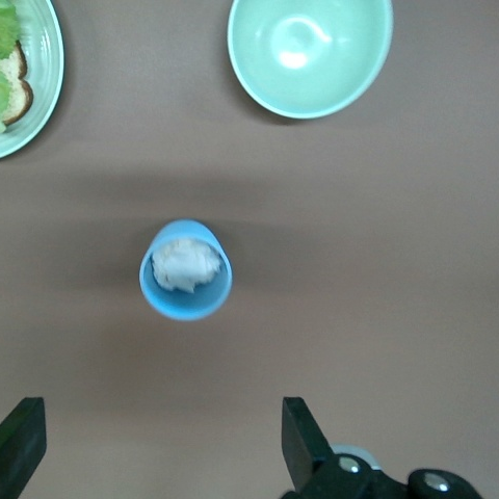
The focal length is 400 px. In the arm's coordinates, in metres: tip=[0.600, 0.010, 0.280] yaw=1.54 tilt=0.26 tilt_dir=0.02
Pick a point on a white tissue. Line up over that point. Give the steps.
White tissue: at (185, 264)
Going straight down, the gripper lands at: (174, 240)
Offset right in the image ≈ 0.009 m
Offset up in the image ≈ -0.027 m
Image right, in the arm's axes = (cos(yaw), sin(yaw)) = (cos(1.54), sin(1.54)) = (0.031, 1.000)
Image up, in the arm's axes = (-sin(yaw), cos(yaw)) = (-1.000, 0.031)
Move = offset right × image right + offset up × image up = 0.009 × (0.031, 1.000) + (-0.027) × (-1.000, 0.031) = (0.027, 0.008) m
Target = tip + move = (0.600, 0.010) + (0.027, 0.008) = (0.627, 0.018) m
Distance to move = √(0.027² + 0.008²) = 0.028 m
Lined up already (within 0.02 m)? 0.028 ≥ 0.02, so no
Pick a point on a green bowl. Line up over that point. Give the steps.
Green bowl: at (306, 56)
Going straight down, the gripper lands at: (174, 240)
Offset right in the image ≈ 0.128 m
Offset up in the image ≈ 0.157 m
Image right, in the arm's axes = (cos(yaw), sin(yaw)) = (cos(1.54), sin(1.54)) = (0.031, 1.000)
Image up, in the arm's axes = (-sin(yaw), cos(yaw)) = (-1.000, 0.031)
Move = offset right × image right + offset up × image up = 0.128 × (0.031, 1.000) + 0.157 × (-1.000, 0.031) = (-0.153, 0.133) m
Target = tip + move = (0.600, 0.010) + (-0.153, 0.133) = (0.447, 0.143) m
Distance to move = √((-0.153)² + 0.133²) = 0.203 m
Lined up already (within 0.02 m)? 0.203 ≥ 0.02, so no
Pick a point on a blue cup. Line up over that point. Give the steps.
Blue cup: at (181, 306)
Going straight down, the gripper lands at: (174, 240)
Offset right in the image ≈ 0.004 m
Offset up in the image ≈ -0.059 m
Image right, in the arm's axes = (cos(yaw), sin(yaw)) = (cos(1.54), sin(1.54)) = (0.031, 1.000)
Image up, in the arm's axes = (-sin(yaw), cos(yaw)) = (-1.000, 0.031)
Move = offset right × image right + offset up × image up = 0.004 × (0.031, 1.000) + (-0.059) × (-1.000, 0.031) = (0.059, 0.002) m
Target = tip + move = (0.600, 0.010) + (0.059, 0.002) = (0.659, 0.012) m
Distance to move = √(0.059² + 0.002²) = 0.059 m
Lined up already (within 0.02 m)? 0.059 ≥ 0.02, so no
